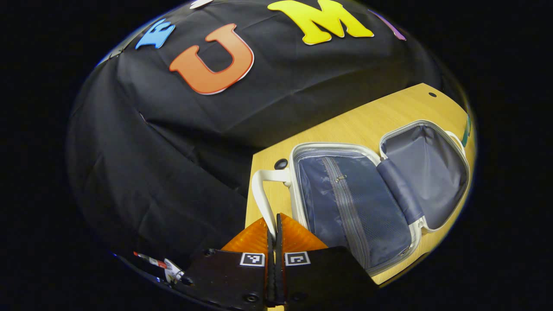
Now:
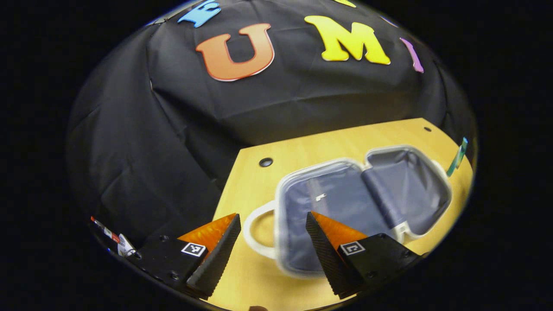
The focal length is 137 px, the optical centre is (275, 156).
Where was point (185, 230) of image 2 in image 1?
[224, 240]
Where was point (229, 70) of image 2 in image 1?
[213, 81]
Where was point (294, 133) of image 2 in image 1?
[302, 127]
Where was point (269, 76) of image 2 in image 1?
[257, 76]
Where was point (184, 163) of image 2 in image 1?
[204, 181]
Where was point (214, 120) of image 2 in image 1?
[218, 133]
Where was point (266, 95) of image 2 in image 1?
[260, 97]
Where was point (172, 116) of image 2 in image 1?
[176, 141]
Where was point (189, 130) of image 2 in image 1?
[197, 149]
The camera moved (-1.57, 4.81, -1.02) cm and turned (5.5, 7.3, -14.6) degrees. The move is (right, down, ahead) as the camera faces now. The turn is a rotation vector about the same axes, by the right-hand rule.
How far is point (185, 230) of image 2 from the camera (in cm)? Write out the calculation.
In image 1: (224, 240)
Lens distortion: too large to triangulate
Estimated depth ≈ 43.9 cm
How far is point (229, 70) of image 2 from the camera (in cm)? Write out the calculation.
In image 1: (213, 81)
Lens distortion: too large to triangulate
Estimated depth ≈ 37.9 cm
